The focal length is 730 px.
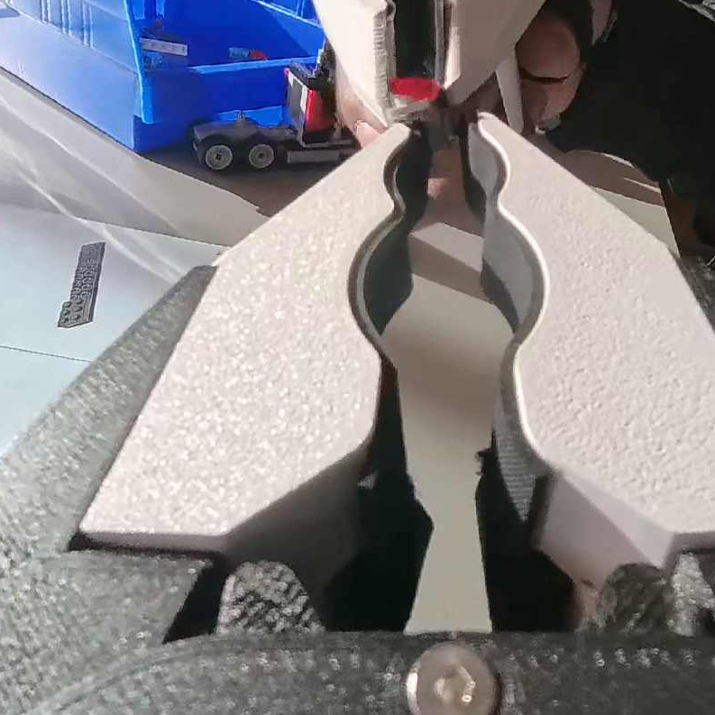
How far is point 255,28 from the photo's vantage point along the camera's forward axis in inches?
22.81

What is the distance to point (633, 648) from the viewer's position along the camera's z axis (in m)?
0.056

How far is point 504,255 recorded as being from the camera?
10.1cm

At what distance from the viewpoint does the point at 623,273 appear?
90 mm

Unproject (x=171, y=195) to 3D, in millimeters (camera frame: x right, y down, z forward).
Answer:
(-95, -86, 382)

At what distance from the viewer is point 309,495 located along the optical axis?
7.3 cm

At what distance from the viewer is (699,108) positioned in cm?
30.8

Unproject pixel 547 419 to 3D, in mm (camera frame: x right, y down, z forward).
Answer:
(20, 6, 75)

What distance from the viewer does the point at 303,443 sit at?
0.252ft

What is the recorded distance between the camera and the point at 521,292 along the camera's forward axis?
9.9 centimetres

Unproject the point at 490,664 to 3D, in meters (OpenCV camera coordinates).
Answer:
(0.010, 0.021, 0.057)

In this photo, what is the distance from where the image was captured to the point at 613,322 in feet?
0.275
